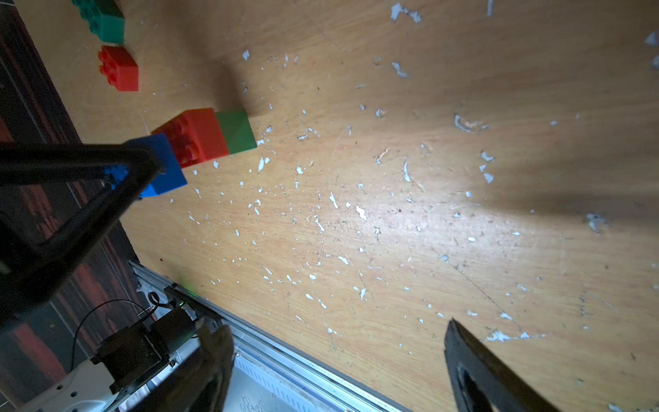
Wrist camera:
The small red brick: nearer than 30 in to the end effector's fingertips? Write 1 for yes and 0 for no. 1
